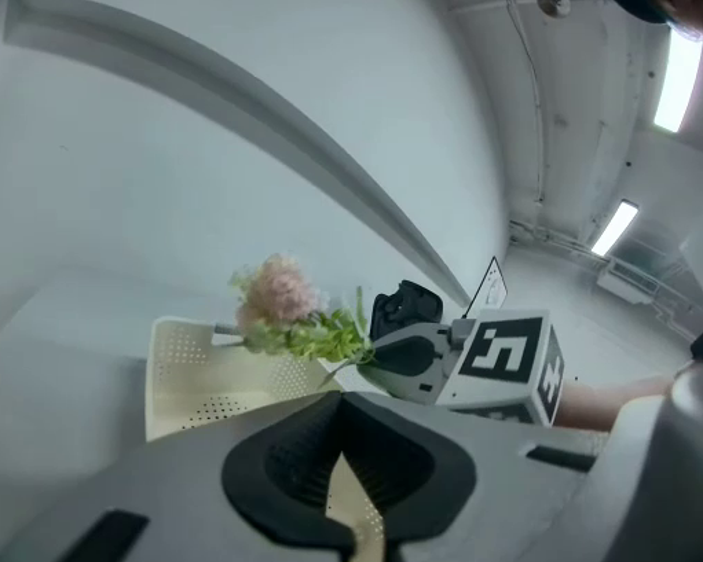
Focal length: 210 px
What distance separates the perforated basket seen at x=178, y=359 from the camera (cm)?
Around 23.7 cm.
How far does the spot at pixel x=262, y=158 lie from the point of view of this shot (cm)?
Estimated at 71.3 cm.
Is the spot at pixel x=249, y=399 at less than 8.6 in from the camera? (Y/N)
N
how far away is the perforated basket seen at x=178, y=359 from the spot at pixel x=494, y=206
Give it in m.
About 3.007 m apart.
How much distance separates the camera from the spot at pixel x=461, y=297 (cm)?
I'd say 276.1 cm.
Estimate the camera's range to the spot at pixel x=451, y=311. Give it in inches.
Maybe 107.6 in.
